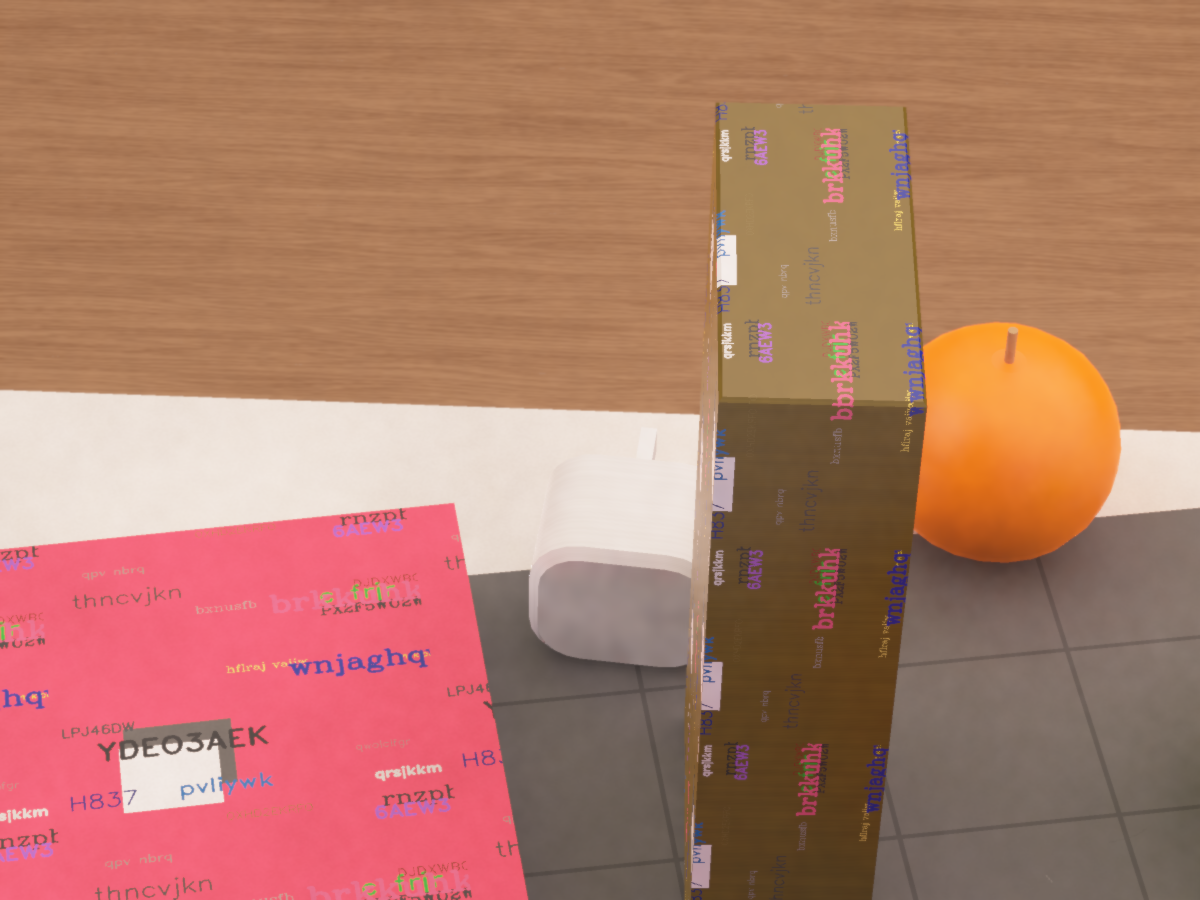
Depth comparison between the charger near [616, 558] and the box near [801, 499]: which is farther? I'd go with the charger.
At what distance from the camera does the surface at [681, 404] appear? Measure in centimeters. I'd say 219.9 centimeters.
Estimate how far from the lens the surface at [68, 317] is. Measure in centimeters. The depth is 224.5 centimeters.
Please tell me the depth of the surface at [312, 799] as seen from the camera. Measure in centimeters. About 81.2 centimeters from the camera.
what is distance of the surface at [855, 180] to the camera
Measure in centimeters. 71.9 centimeters from the camera.
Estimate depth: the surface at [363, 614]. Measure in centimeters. 85.3 centimeters or so.
